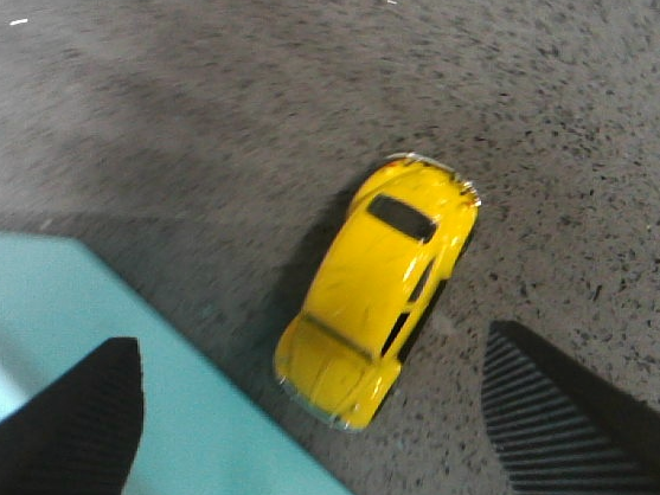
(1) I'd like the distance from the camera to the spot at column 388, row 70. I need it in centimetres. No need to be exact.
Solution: 24cm.
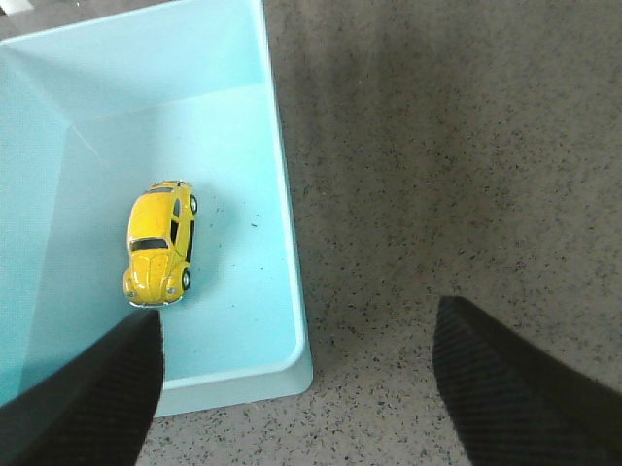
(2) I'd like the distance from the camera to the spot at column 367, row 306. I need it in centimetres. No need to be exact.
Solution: 35cm.
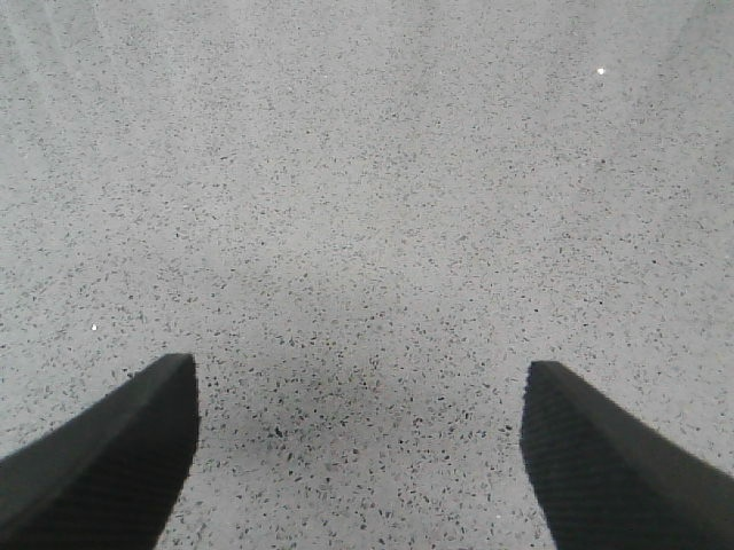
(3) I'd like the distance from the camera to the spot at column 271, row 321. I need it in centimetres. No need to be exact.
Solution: 32cm.
